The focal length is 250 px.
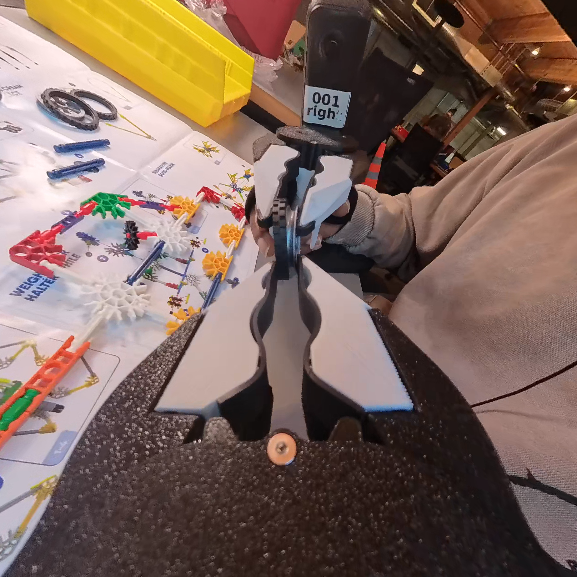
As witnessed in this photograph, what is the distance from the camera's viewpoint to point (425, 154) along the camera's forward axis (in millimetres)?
2925

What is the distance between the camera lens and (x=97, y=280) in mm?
163

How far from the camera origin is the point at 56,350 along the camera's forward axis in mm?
138

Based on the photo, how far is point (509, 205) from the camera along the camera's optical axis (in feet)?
0.817

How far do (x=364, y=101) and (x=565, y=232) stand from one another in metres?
1.192

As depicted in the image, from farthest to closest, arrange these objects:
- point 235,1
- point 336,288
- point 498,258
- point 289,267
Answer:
1. point 235,1
2. point 498,258
3. point 289,267
4. point 336,288

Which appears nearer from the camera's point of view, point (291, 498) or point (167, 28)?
point (291, 498)

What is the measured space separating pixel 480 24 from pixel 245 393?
7249 millimetres

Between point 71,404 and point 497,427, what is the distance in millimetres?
254

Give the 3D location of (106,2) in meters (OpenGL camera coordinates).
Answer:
(-0.240, 0.378, -0.334)

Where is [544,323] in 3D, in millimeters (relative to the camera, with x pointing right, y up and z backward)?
(181, -25, -177)

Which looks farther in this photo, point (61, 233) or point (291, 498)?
point (61, 233)

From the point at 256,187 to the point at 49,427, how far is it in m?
0.162

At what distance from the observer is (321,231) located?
0.869 ft

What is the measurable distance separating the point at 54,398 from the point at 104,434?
10.2 cm

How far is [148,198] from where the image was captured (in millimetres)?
252

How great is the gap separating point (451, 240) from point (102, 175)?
388 millimetres

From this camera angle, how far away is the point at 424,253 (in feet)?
1.198

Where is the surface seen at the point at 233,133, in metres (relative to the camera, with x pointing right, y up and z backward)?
(-0.104, 0.295, -0.479)

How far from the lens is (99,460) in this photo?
5.4 centimetres

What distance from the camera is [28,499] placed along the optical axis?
10.3 cm

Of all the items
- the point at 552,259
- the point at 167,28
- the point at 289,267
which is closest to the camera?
the point at 289,267

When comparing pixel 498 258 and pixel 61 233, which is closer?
pixel 61 233
